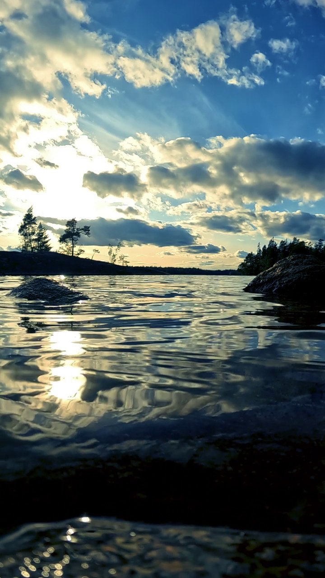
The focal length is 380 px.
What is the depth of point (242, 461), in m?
0.95
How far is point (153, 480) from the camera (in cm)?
90.8
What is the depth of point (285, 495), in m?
0.88
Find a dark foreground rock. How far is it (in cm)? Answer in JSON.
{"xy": [47, 291], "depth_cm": 394.6}
